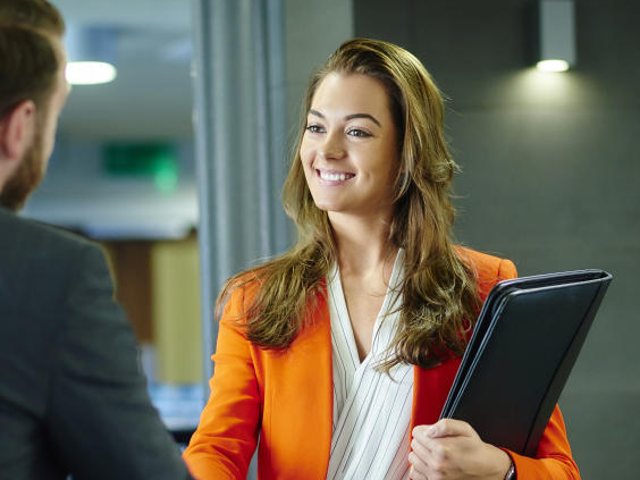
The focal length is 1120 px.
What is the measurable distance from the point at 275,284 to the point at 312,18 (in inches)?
63.3

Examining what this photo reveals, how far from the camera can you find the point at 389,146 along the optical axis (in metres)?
1.90

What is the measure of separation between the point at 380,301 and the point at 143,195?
39.2 ft

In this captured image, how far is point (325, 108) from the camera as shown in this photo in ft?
6.24

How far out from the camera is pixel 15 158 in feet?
3.91

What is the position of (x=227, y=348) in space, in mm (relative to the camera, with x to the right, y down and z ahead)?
(-154, 181, 1852)

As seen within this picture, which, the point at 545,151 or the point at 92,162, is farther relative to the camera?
the point at 92,162

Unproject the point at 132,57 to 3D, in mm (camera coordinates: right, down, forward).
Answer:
(-1462, -1422, 8646)

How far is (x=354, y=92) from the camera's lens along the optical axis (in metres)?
1.89

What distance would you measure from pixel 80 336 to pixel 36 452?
0.43 feet

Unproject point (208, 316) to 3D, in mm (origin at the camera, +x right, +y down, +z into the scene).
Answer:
(-346, 235, 3443)

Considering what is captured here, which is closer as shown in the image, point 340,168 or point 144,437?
point 144,437

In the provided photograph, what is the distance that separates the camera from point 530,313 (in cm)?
163

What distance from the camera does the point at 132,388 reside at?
1191 mm

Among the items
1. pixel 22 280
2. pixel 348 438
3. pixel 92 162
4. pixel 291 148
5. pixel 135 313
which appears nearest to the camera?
pixel 22 280

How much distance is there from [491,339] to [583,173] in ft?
7.01

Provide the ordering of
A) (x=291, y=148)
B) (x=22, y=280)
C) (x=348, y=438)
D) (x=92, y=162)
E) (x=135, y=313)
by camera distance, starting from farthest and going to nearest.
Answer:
(x=135, y=313) > (x=92, y=162) > (x=291, y=148) > (x=348, y=438) > (x=22, y=280)

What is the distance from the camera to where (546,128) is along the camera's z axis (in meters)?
3.59

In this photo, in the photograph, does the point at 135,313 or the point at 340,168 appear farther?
the point at 135,313

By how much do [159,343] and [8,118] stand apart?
1524cm

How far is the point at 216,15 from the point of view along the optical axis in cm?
338

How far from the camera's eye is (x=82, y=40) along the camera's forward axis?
764cm

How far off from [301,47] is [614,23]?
1075mm
